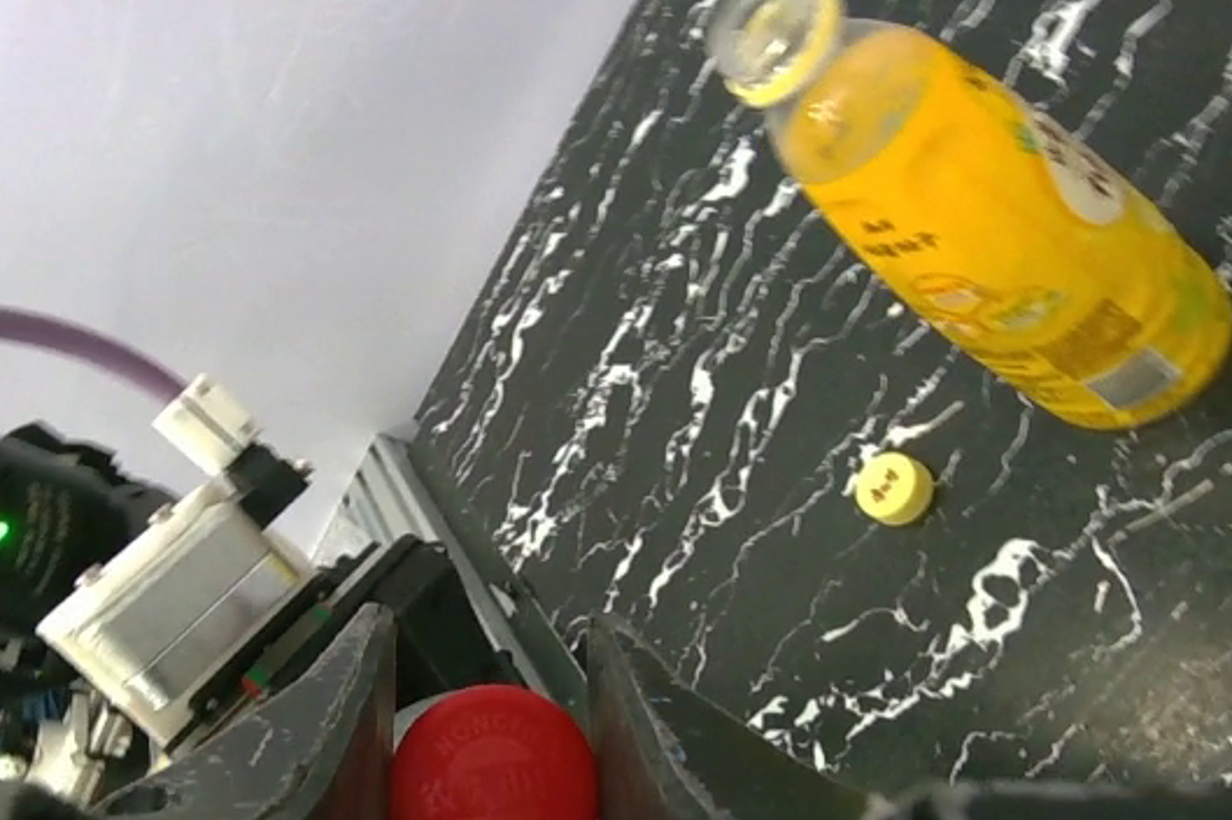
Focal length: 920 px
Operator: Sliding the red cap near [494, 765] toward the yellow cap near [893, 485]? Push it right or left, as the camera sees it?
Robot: right
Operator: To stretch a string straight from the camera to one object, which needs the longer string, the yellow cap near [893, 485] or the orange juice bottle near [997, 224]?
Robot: the yellow cap
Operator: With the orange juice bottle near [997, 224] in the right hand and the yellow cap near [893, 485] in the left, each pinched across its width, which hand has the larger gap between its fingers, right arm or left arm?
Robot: right arm
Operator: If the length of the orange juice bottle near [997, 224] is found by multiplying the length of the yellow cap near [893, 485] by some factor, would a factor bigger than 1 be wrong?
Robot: no
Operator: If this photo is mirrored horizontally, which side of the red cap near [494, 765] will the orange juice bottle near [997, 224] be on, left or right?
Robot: left
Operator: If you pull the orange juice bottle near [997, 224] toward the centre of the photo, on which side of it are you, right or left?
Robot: left
